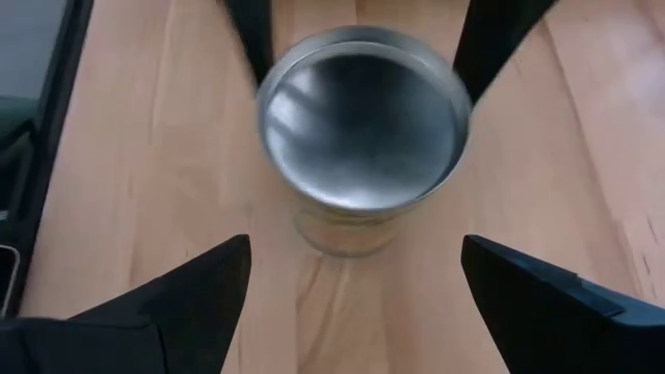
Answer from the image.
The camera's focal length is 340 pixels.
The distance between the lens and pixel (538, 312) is 74 millimetres.
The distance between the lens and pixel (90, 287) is 182 millimetres.
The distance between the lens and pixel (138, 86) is 226 millimetres.
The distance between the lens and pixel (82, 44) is 238 millimetres.
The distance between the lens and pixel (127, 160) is 207 millimetres.
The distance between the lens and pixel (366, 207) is 111 millimetres.
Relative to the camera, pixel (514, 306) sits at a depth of 82 millimetres.
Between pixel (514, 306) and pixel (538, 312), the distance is 8 millimetres.
